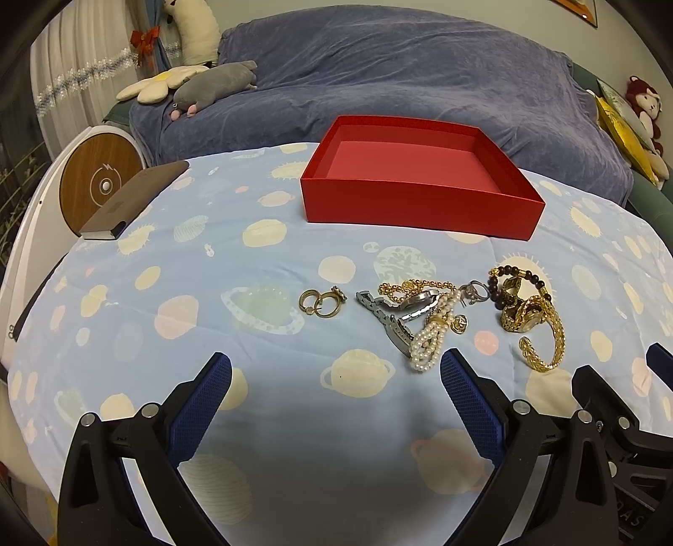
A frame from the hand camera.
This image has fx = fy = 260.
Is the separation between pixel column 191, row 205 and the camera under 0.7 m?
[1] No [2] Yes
[2] Yes
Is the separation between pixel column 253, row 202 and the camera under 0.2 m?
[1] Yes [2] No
[2] No
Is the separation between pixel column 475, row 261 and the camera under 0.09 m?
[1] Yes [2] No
[2] No
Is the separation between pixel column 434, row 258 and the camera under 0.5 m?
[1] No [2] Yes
[2] Yes
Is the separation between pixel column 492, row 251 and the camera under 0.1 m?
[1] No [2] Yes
[1] No
